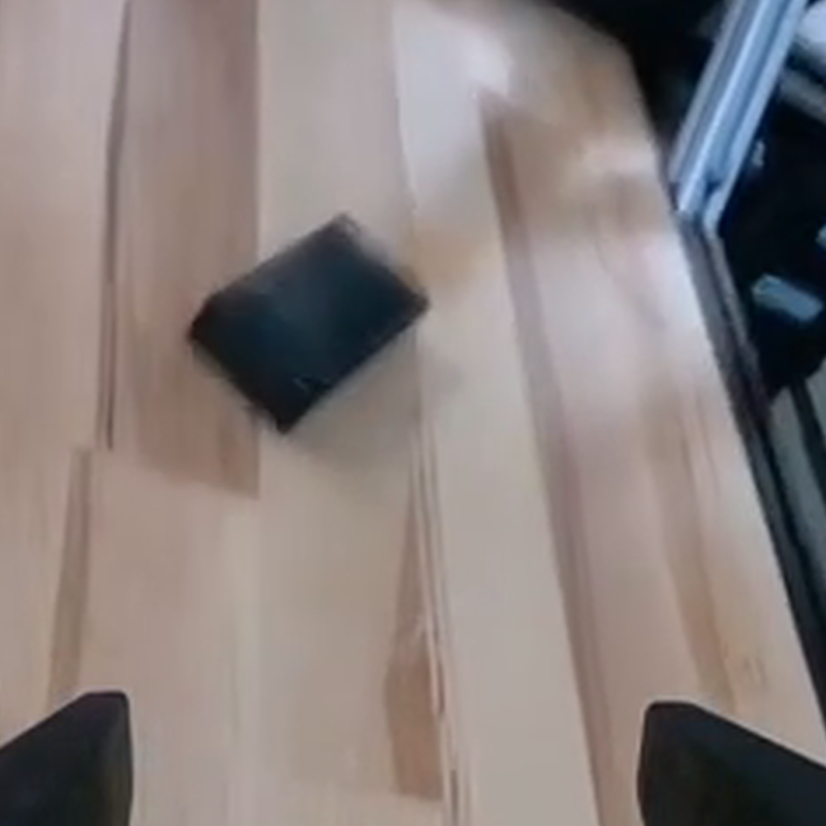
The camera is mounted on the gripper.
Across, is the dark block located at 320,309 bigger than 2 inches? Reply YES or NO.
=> NO.
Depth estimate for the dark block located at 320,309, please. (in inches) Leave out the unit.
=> 10.8
